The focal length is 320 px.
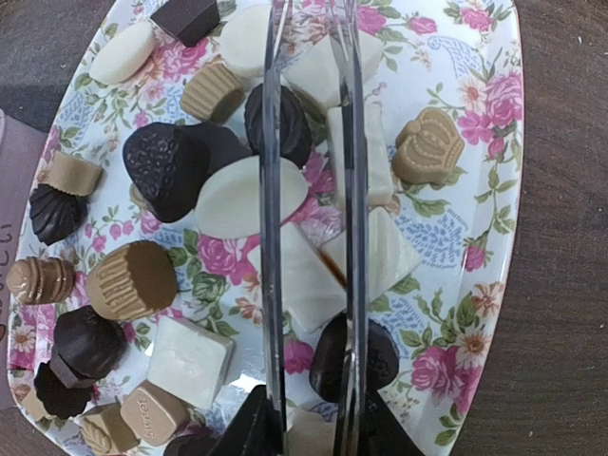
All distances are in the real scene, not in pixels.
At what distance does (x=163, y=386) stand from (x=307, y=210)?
0.084 metres

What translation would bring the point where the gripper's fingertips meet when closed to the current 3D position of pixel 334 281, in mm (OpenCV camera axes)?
(7, -37, 8)

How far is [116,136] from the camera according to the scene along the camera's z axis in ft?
0.441

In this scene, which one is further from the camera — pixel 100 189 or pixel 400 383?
pixel 100 189

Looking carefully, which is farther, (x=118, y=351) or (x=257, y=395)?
(x=118, y=351)

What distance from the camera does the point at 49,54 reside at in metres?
0.163

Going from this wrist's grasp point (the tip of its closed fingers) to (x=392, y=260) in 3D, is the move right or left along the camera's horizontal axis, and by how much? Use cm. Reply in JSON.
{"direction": "right", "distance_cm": 2.5}

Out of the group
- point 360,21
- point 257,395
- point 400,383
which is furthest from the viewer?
point 360,21

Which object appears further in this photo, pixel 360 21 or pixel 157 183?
pixel 360 21

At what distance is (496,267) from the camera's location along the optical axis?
0.318 ft

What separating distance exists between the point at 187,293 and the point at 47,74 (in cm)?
19.7

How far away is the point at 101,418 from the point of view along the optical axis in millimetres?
103

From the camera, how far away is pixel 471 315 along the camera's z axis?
0.101 metres

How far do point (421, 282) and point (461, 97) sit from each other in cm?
7.9

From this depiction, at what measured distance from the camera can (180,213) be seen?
108mm

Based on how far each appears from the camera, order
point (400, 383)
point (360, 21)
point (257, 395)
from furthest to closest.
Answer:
point (360, 21), point (400, 383), point (257, 395)

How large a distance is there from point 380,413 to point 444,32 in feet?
0.507

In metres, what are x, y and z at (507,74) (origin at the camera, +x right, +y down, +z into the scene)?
(0.083, -0.063, 0.107)

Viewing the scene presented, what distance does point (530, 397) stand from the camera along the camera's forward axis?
0.104 metres

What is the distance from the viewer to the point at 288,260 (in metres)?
0.102

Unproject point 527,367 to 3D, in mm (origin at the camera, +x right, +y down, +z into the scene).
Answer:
(93, 60, 106)

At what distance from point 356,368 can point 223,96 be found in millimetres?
104

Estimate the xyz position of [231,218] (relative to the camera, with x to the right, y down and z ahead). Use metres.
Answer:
(-0.026, -0.002, 0.107)

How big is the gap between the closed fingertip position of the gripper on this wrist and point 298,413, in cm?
2.1

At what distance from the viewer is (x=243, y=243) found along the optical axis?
0.389ft

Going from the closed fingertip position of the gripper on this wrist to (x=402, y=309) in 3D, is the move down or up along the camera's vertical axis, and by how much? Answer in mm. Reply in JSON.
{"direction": "up", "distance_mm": 24}
